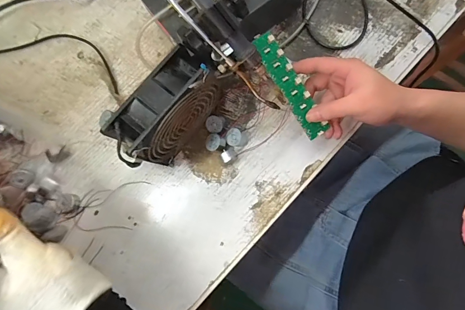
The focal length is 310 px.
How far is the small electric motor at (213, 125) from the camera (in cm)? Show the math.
Edges: (205, 124), (225, 124)
True size ≈ 2.7 cm
Size in the image = 225 - 205 = 20 px
Depth = focal length × true size / size in the image = 310 × 2.7 / 20 = 41.9 cm
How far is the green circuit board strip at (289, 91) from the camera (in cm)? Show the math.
Edges: (258, 36), (321, 134)
True size ≈ 13.9 cm
Size in the image = √((321 - 258)² + (134 - 36)²) = 117 px
Depth = focal length × true size / size in the image = 310 × 13.9 / 117 = 36.8 cm
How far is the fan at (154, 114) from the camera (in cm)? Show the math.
Edges: (207, 70), (120, 159)
True size ≈ 14.6 cm
Size in the image = √((207 - 120)² + (159 - 70)²) = 124 px
Depth = focal length × true size / size in the image = 310 × 14.6 / 124 = 36.5 cm
